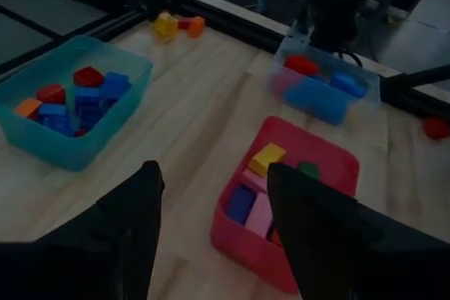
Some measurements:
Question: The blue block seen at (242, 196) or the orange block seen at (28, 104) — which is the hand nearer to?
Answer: The blue block

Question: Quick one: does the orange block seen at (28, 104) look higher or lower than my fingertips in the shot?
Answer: Higher

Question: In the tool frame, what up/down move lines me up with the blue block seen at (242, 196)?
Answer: 0.154 m down

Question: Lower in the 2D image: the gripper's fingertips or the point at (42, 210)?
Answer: The point at (42, 210)

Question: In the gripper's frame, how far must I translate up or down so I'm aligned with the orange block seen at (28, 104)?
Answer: 0.058 m down

